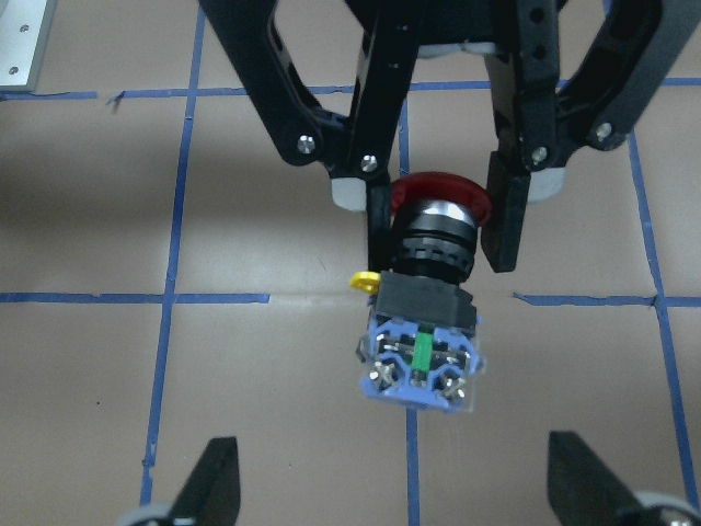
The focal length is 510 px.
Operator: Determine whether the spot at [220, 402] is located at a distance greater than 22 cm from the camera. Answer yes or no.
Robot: yes
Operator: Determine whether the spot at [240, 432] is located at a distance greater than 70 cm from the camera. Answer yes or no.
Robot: no
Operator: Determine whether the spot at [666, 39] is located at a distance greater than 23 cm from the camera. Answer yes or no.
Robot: no
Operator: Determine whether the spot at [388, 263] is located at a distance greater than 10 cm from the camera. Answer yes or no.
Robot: yes
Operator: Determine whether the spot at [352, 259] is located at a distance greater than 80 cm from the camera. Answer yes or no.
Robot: no
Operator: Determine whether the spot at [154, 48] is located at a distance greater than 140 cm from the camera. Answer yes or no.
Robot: no
